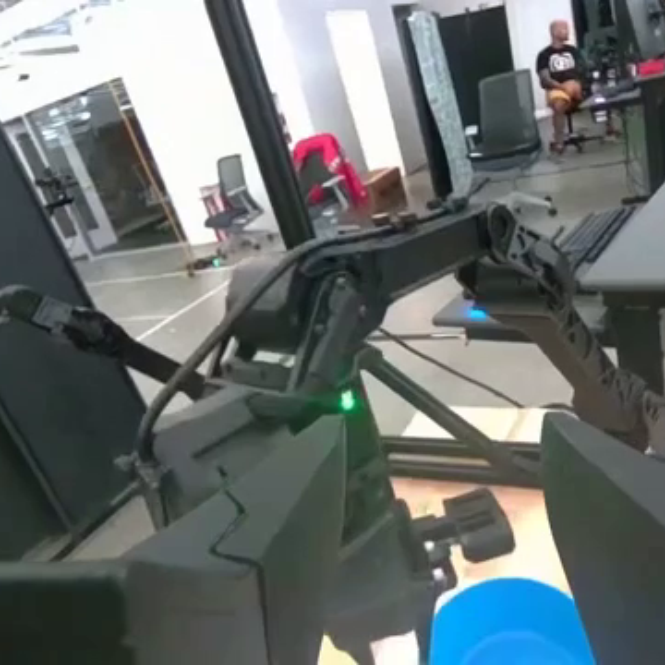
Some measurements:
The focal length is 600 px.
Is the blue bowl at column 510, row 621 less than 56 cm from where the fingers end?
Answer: Yes.
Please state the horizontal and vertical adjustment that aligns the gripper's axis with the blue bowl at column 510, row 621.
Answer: Right: 7.6 cm, down: 29.4 cm.
